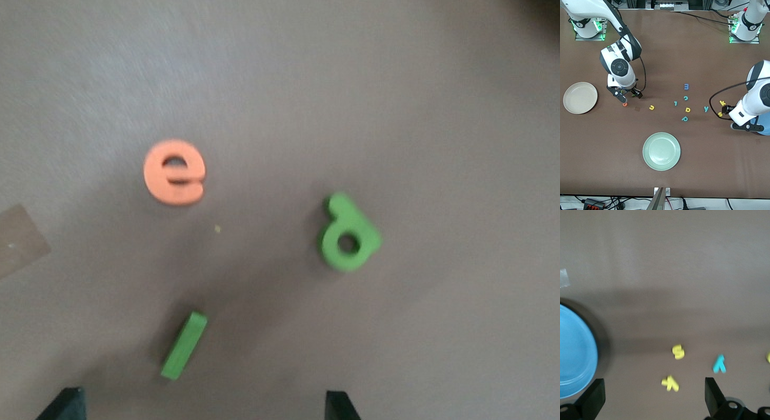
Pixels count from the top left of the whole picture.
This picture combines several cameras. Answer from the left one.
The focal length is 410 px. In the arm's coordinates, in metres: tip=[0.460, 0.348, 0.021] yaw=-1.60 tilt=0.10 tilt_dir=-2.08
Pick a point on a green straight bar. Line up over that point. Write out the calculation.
Green straight bar: pixel (182, 344)
Going straight down, the gripper lands at: (205, 366)
Error right in the picture ≈ -0.010 m
Error up in the picture ≈ 0.015 m
Picture right, in the arm's axes = (cos(yaw), sin(yaw)) = (cos(-1.60), sin(-1.60)) = (-0.029, -1.000)
Picture up, in the arm's axes = (-sin(yaw), cos(yaw)) = (1.000, -0.029)
Move = error right × picture right + error up × picture up = -0.010 × (-0.029, -1.000) + 0.015 × (1.000, -0.029) = (0.015, 0.010) m
New position = tip + move = (0.460, 0.348) + (0.015, 0.010) = (0.475, 0.358) m
Length of the move = √(0.015² + 0.010²) = 0.018 m
Already lined up (within 0.02 m)? 0.018 < 0.02, so yes
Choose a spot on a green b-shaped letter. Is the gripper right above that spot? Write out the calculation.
Green b-shaped letter: pixel (349, 234)
Going straight down, the gripper lands at: (205, 366)
Error right in the picture ≈ 0.067 m
Error up in the picture ≈ 0.062 m
Picture right, in the arm's axes = (cos(yaw), sin(yaw)) = (cos(-1.60), sin(-1.60)) = (-0.029, -1.000)
Picture up, in the arm's axes = (-sin(yaw), cos(yaw)) = (1.000, -0.029)
Move = error right × picture right + error up × picture up = 0.067 × (-0.029, -1.000) + 0.062 × (1.000, -0.029) = (0.060, -0.069) m
New position = tip + move = (0.460, 0.348) + (0.060, -0.069) = (0.520, 0.279) m
Length of the move = √(0.060² + (-0.069)²) = 0.091 m
Lined up (within 0.02 m)? 0.091 ≥ 0.02, so no
